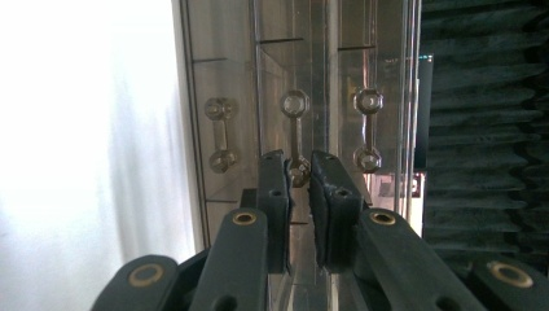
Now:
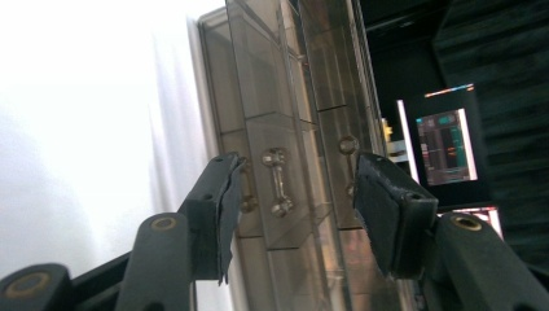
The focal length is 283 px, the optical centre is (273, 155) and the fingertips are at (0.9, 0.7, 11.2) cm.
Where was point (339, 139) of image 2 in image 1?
[361, 91]
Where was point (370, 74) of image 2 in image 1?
[418, 8]
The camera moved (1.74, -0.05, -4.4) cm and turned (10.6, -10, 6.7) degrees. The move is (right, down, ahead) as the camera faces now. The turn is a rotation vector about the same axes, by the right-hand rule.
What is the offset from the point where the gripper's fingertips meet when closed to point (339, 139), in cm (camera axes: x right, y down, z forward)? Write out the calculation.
Match in image 1: (361, 91)
Lens distortion: small
Corrected for the turn = (361, 91) rotated by (-10.6, 10, -6.7) degrees = (410, 129)
Shift in x = 410 − 339 = 71 px
Pixels from centre = 410 − 273 = 137 px
Depth = (focal length × move right − pixels from centre × move ahead) ÷ shift = (283 × 1.74 − 137 × (-4.4)) ÷ 71 = (492.42 − (-602.8)) ÷ 71 = 1095.22 ÷ 71 = 15.4 cm
Right of the camera = (x − centre x) × depth ÷ focal length = (339 − 273) × 15.4 ÷ 283 = 3.6 cm
Down from the camera = (y − centre y) × depth ÷ focal length = (139 − 155) × 15.4 ÷ 283 = -0.9 cm
Offset = (right, down, depth) − fingertips = (3.6, -0.9, 15.4) − (0.9, 0.7, 11.2) = (2.7, -1.6, 4.2) cm
Would closing now pinch that exact spot? no
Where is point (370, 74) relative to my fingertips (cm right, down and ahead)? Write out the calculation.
Match in image 1: (418, 8)
Lens distortion: small
Corrected for the turn = (418, 8) rotated by (-10.6, 10, -6.7) degrees = (455, 40)
Shift in x = 455 − 370 = 85 px
Pixels from centre = 455 − 273 = 182 px
Depth = (focal length × move right − pixels from centre × move ahead) ÷ shift = (283 × 1.74 − 182 × (-4.4)) ÷ 85 = (492.42 − (-800.8)) ÷ 85 = 1293.22 ÷ 85 = 15.2 cm
Right of the camera = (x − centre x) × depth ÷ focal length = (370 − 273) × 15.2 ÷ 283 = 5.2 cm
Down from the camera = (y − centre y) × depth ÷ focal length = (74 − 155) × 15.2 ÷ 283 = -4.4 cm
Offset = (right, down, depth) − fingertips = (5.2, -4.4, 15.2) − (0.9, 0.7, 11.2) = (4.3, -5.1, 4.0) cm
Would closing now pinch that exact spot? no
